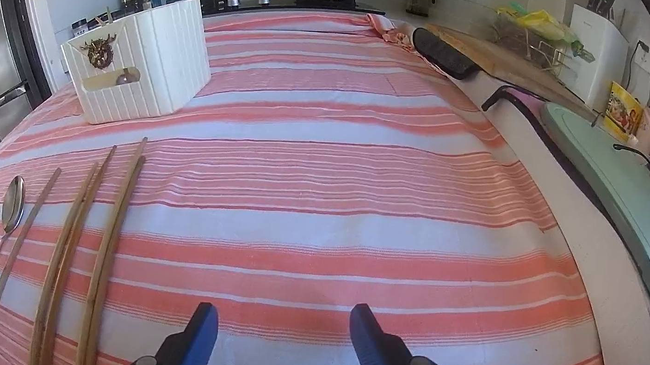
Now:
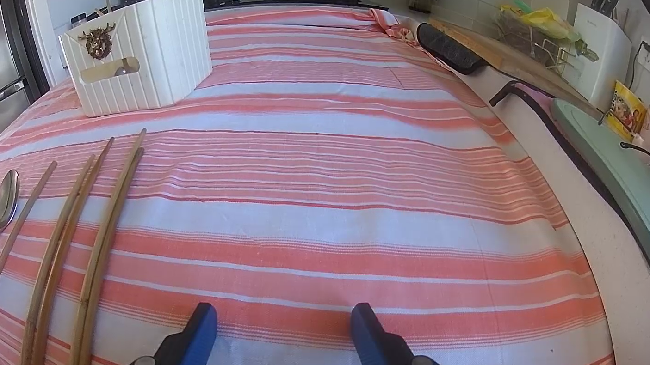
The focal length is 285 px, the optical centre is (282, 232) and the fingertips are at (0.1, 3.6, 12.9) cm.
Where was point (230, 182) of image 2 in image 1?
[227, 189]
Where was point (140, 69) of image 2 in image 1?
[141, 79]
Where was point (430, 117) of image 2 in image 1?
[421, 123]
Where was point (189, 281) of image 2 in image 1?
[188, 282]
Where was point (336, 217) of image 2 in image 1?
[325, 223]
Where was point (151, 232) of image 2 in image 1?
[152, 237]
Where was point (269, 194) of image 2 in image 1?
[263, 201]
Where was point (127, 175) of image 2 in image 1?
[130, 183]
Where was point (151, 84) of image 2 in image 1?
[151, 93]
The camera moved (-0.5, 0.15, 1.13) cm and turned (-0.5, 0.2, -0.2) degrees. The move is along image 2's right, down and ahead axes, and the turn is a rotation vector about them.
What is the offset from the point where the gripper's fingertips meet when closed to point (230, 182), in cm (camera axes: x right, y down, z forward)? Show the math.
Same point in image 1: (227, 189)
Lens distortion: small
Corrected for the turn = (227, 189) rotated by (0.5, -0.2, 0.2) degrees = (226, 186)
Disparity in x = 226 - 230 = -4 px, too small to triangulate
Estimated depth ≈ 18.0 cm
Right of the camera = (x - centre x) · depth / focal length = (230 - 282) · 18.0 / 285 = -3.3 cm
Down from the camera = (y - centre y) · depth / focal length = (182 - 232) · 18.0 / 285 = -3.2 cm
From the fingertips = (right, down, depth) - fingertips = (-3.3, -3.2, 18.0) - (0.1, 3.6, 12.9) = (-3.4, -6.8, 5.1) cm
If I closed now, would that point be between the fingertips? no
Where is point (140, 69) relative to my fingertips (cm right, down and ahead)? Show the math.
Same point in image 1: (141, 79)
Lens distortion: too large to triangulate
Estimated depth ≈ 22.9 cm
Right of the camera ≈ -14.5 cm
Down from the camera ≈ -16.5 cm
From the fingertips = (right, down, depth) - fingertips = (-14.5, -16.5, 22.9) - (0.1, 3.6, 12.9) = (-14.6, -20.1, 10.0) cm
If I closed now, would that point be between the fingertips? no
